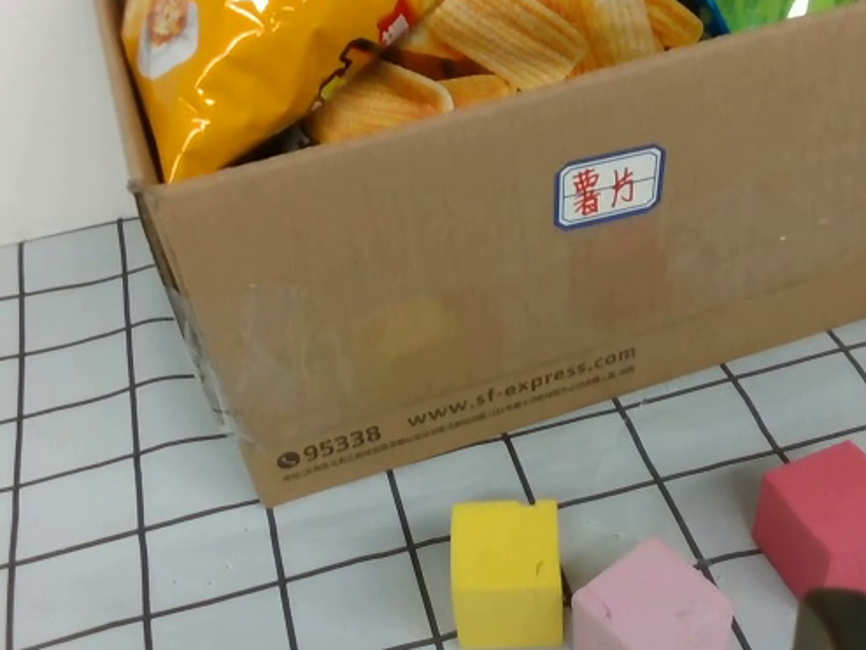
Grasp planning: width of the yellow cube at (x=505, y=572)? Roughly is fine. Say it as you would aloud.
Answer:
thirty-five millimetres
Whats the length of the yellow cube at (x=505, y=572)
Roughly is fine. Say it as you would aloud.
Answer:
forty-nine millimetres
